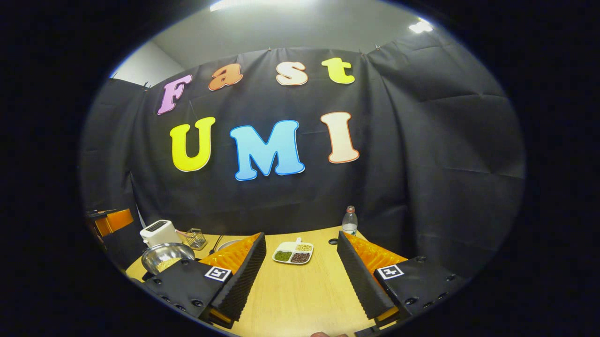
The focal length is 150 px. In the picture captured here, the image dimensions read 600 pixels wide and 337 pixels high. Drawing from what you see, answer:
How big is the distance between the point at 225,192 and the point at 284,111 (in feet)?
1.893

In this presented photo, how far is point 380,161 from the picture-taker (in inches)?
29.60

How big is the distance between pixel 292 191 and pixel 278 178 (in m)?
0.102

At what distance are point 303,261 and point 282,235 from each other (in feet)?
0.878

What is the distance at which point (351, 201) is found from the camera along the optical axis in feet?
2.524

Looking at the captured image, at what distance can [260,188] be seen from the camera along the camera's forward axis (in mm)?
734

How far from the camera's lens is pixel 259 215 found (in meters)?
0.738

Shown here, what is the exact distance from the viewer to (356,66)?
0.727 metres

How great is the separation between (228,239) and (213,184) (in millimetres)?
348

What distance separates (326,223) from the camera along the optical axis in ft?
2.502

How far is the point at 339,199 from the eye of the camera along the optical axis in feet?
2.504

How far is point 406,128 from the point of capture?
2.259 ft

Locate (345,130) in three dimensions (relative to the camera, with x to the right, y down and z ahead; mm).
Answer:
(237, -249, 744)

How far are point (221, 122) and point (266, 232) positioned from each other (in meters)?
0.728

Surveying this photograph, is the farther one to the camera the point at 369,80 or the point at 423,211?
the point at 369,80

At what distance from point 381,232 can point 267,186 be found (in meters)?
0.724

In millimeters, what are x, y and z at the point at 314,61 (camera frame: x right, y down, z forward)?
(87, -824, 725)

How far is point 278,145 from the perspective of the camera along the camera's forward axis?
2.403 feet

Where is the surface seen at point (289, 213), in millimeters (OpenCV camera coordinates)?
(-56, 239, 748)
